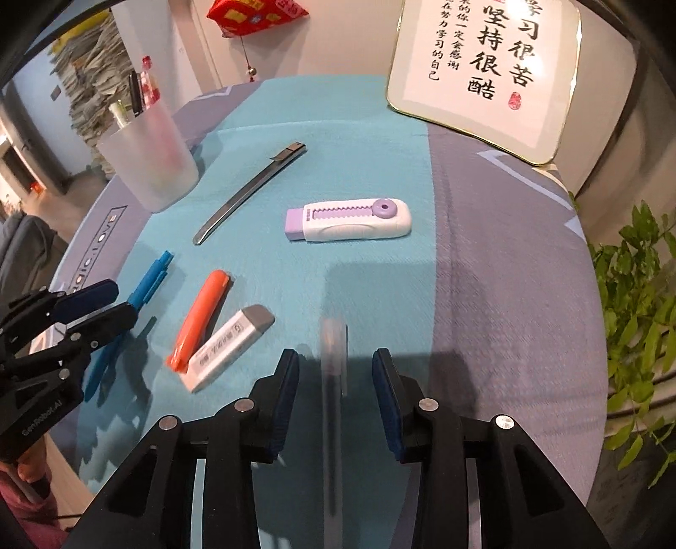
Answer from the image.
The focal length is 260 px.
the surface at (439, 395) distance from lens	11.6 cm
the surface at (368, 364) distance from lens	12.8 cm
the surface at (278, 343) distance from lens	13.7 cm
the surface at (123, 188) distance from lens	23.7 cm
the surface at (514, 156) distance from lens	19.3 cm
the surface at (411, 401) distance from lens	7.8 cm
